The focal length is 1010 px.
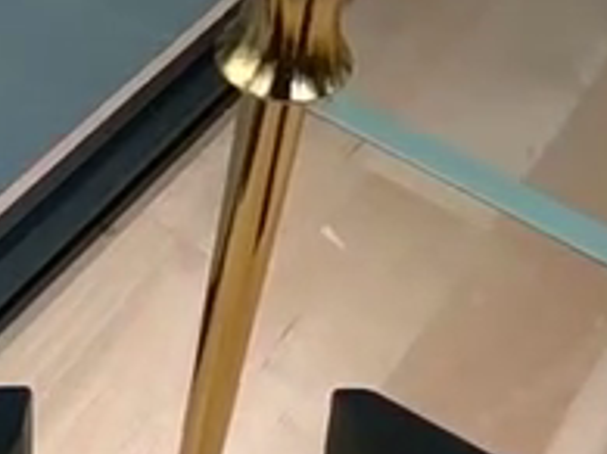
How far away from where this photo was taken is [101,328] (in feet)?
0.988

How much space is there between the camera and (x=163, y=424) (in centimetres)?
28.4

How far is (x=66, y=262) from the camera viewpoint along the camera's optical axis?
1.022 feet

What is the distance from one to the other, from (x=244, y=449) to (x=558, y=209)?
146 mm

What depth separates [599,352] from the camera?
0.329 meters

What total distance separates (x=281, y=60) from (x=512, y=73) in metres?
0.340

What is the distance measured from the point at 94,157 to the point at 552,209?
0.155 metres

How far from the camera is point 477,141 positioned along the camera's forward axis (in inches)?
15.04

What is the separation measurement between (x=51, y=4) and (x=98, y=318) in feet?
4.852

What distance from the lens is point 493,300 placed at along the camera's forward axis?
335mm

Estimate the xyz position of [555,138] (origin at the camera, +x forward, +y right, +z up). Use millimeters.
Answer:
(390, 87, 31)

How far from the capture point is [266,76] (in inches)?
3.31

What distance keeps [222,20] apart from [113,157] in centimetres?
7.9

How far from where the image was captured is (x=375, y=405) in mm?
103

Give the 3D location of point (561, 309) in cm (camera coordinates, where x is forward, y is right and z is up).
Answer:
(33.8, 7.8, -2.6)

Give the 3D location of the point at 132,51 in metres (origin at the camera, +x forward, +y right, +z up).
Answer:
(1.629, -0.280, 0.286)

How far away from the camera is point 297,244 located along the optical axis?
1.104 feet
